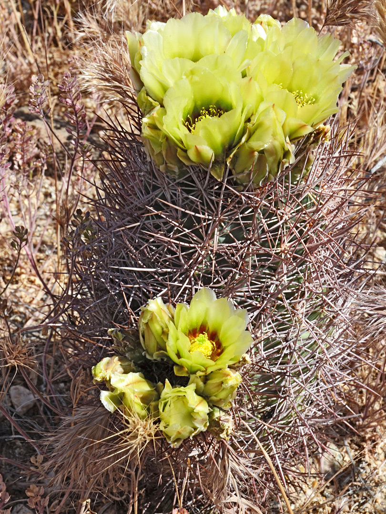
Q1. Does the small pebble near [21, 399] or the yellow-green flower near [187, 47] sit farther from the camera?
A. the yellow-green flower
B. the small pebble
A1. B

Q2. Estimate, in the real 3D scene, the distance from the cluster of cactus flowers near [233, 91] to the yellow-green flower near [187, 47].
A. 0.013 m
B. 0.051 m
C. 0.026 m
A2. B

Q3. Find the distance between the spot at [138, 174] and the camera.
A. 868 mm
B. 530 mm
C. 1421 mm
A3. B

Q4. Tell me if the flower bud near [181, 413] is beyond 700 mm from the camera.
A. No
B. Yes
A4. A

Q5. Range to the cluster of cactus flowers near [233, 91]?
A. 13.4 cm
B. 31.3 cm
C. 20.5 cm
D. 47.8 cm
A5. D

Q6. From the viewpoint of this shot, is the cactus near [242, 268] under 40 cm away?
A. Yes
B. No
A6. B

